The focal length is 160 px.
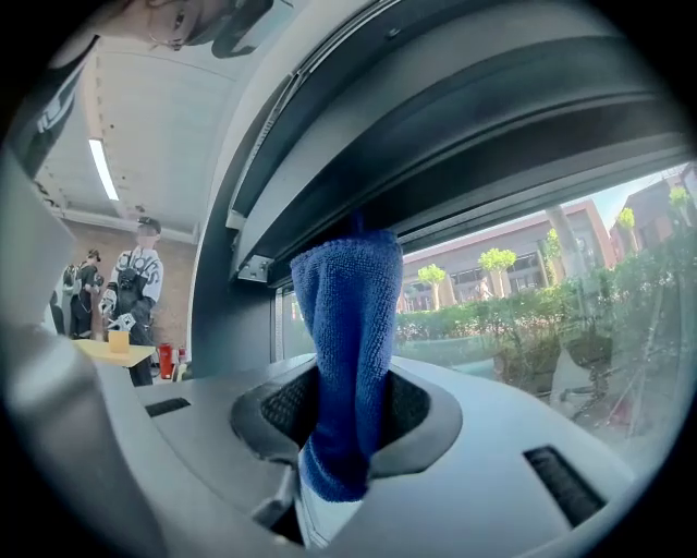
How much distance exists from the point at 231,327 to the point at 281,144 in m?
0.23

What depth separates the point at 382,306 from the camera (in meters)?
0.07

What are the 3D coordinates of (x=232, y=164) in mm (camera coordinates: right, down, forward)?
(-211, -204, 226)

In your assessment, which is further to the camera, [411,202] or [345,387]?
[411,202]

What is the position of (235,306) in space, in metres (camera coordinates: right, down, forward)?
(-0.161, 0.043, 0.205)

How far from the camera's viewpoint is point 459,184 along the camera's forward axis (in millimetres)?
68

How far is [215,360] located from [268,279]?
5.42 inches

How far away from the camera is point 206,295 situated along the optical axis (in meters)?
0.18

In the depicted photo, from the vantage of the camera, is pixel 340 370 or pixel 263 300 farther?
pixel 263 300

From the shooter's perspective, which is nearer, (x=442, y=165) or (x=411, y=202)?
(x=442, y=165)

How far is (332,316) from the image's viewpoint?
78mm

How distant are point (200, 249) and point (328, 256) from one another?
0.22 m

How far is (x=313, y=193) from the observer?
8.2cm

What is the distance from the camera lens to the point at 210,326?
0.17 metres

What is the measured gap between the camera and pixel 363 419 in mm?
69

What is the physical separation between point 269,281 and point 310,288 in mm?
178

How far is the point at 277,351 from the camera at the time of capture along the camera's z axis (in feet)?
0.76

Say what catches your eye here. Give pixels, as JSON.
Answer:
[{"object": "clear window glass", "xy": [522, 293]}]
